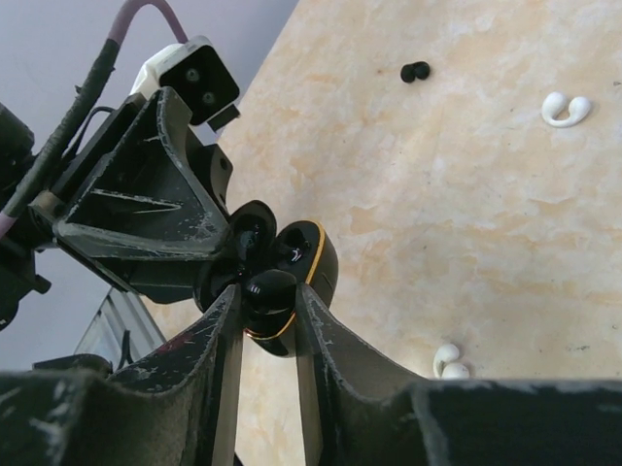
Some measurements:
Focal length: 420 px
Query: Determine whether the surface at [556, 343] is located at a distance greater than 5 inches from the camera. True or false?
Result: True
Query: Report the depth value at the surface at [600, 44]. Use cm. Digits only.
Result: 31
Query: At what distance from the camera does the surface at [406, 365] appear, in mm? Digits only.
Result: 309
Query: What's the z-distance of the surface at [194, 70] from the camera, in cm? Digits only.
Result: 25
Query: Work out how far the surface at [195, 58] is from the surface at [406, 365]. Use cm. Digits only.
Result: 25
